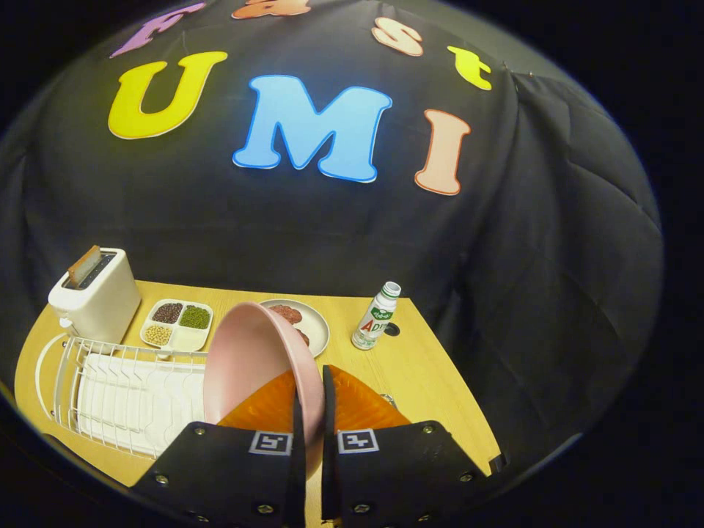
Of the surface at (227,309) and the surface at (455,264), the camera is closer to the surface at (227,309).
Going straight from the surface at (227,309) to the surface at (386,306) covers 37.4 cm.
From the lens, the surface at (309,207) is about 56.9 cm away.
Along the camera's viewing axis, the surface at (386,306) is 47.0 cm out.
The z-distance from the camera to the surface at (309,329) is 53.4 cm.
For the surface at (174,372) versus the surface at (379,132), closer to the camera is the surface at (174,372).
From the surface at (379,132) to the surface at (455,264) it is 57.7 cm.
